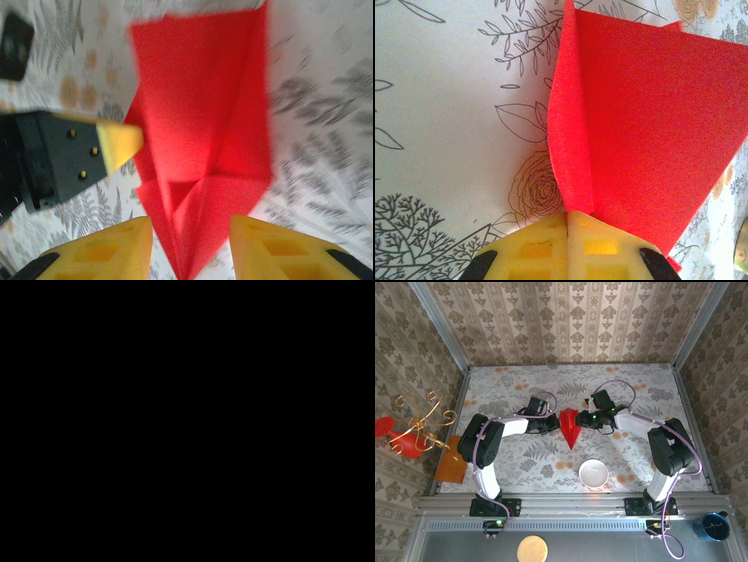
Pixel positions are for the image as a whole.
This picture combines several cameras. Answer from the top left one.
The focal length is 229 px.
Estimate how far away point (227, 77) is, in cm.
14.6
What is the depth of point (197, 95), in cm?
14.9
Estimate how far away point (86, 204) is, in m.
0.257
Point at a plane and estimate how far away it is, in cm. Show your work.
Location: (203, 117)
Opposite edges: (194, 15), (202, 268)
Span in pixels = √((202 - 194)² + (268 - 15)²) = 253 px
True span ≈ 17.1 cm
Depth = focal length · true span / span in pixels = 229 · 17.1 / 253 = 15.5 cm
